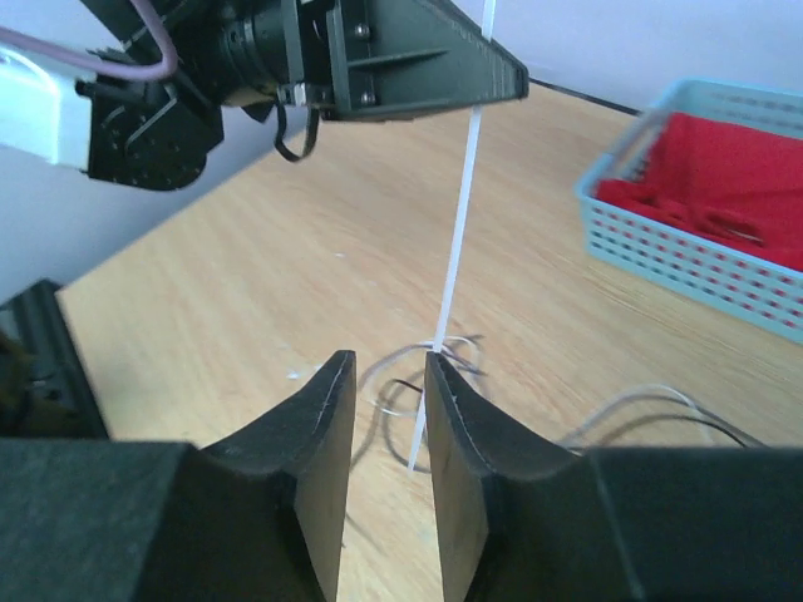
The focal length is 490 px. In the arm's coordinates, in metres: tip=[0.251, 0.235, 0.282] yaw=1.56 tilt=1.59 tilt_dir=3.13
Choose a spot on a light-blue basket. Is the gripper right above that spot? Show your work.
Light-blue basket: at (759, 291)
Spot straight below the gripper: (499, 569)
Gap right in the picture ≈ 0.226 m
Gap up in the picture ≈ 0.169 m
Picture right, in the arm's axes = (cos(yaw), sin(yaw)) = (cos(1.56), sin(1.56)) = (0.011, 1.000)
Picture up, in the arm's axes = (-sin(yaw), cos(yaw)) = (-1.000, 0.011)
Move = gap right * picture right + gap up * picture up = 0.226 * (0.011, 1.000) + 0.169 * (-1.000, 0.011) = (-0.167, 0.228) m
Goal = tip + move = (0.251, 0.235) + (-0.167, 0.228) = (0.084, 0.463) m
Distance to move = sqrt((-0.167)^2 + 0.228^2) = 0.283 m
Lined up (within 0.02 m)? 0.283 >= 0.02, so no
